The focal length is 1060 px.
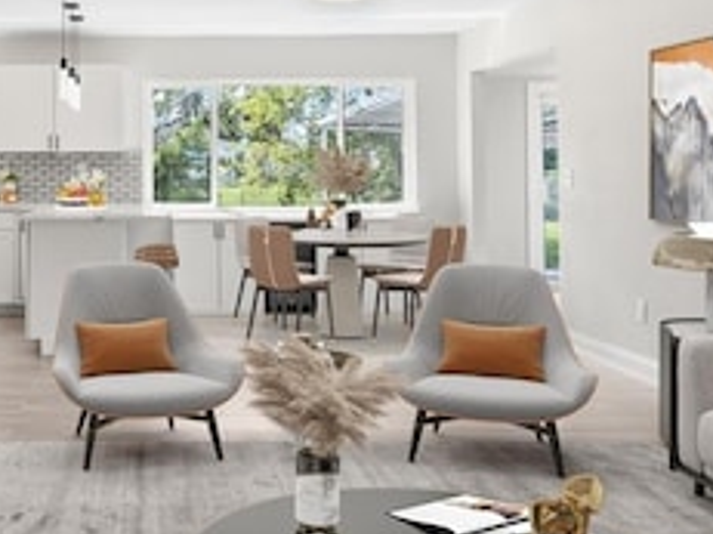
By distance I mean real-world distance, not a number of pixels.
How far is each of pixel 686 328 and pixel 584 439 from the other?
0.68 metres

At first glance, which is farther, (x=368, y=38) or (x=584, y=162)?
(x=368, y=38)

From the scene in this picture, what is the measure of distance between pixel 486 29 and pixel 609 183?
2883 millimetres

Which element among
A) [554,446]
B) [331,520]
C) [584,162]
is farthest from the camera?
[584,162]

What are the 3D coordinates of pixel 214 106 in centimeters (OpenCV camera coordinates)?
(-136, -153, 1003)

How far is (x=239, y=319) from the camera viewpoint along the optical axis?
9.21 m

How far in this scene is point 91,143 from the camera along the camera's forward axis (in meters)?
9.39

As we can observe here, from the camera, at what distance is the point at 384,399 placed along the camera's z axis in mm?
2675

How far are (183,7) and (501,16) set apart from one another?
2.66 meters

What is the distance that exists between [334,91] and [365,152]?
0.66m

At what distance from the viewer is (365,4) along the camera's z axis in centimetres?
834

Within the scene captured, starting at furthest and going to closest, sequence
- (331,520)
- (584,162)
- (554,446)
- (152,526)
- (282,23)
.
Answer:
1. (282,23)
2. (584,162)
3. (554,446)
4. (152,526)
5. (331,520)

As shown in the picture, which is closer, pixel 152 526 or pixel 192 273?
pixel 152 526

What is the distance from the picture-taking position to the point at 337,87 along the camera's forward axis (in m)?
10.2

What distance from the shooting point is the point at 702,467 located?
434cm

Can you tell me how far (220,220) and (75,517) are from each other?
606cm

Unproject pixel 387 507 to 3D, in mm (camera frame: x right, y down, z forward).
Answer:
(72, 665, 3020)

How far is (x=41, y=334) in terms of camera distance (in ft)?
23.8

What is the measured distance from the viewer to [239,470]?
4.46m

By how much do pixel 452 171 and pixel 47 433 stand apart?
20.1ft

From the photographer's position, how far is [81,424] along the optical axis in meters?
4.69

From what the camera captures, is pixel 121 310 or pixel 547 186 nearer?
pixel 121 310

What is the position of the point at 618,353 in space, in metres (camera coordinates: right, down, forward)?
(1.57, 0.54, 7.10)
